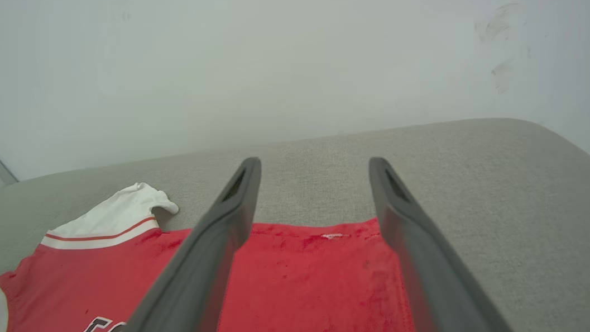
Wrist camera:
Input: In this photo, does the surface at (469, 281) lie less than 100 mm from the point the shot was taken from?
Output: yes
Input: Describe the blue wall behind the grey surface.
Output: The wall behind the grey surface is not blue but a pale whitish grey.
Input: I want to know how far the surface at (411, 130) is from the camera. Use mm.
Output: 442
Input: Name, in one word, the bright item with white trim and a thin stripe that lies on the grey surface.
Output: Garment
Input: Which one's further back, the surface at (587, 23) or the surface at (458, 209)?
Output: surface at (587, 23)
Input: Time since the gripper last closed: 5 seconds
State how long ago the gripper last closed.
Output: 5 seconds ago
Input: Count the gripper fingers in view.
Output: Two gripper fingers
